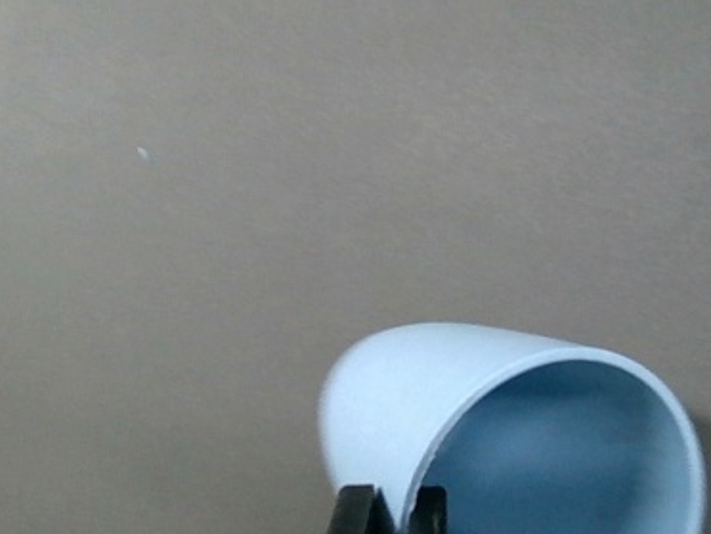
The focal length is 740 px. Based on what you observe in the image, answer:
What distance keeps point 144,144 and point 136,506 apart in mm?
177

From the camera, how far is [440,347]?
8.21 inches

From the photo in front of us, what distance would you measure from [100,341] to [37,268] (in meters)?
0.072

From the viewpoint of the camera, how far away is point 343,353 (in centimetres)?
29.8

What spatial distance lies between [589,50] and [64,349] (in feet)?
1.002

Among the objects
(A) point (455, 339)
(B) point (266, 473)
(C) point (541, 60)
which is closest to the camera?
(A) point (455, 339)

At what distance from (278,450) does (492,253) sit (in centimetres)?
12.4

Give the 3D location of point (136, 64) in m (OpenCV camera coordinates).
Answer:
(-0.112, -0.105, 0.399)

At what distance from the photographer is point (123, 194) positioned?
1.289ft

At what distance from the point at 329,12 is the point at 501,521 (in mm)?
222

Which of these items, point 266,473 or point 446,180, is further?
point 266,473

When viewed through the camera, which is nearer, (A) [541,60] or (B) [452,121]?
(A) [541,60]

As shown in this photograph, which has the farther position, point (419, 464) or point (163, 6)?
point (163, 6)

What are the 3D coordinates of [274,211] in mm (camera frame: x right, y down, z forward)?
(-34, -24, 329)

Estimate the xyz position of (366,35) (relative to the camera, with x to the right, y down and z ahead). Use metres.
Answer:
(0.005, -0.096, 0.310)

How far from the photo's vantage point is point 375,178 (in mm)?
298

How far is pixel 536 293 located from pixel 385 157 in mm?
86

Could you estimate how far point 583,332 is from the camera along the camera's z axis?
23.9cm

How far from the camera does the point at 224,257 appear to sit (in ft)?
1.128

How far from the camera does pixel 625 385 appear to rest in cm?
18.3

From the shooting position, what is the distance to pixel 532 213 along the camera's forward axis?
0.255 m

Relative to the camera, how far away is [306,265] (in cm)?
31.4

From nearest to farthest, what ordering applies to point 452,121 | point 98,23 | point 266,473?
point 452,121 < point 266,473 < point 98,23
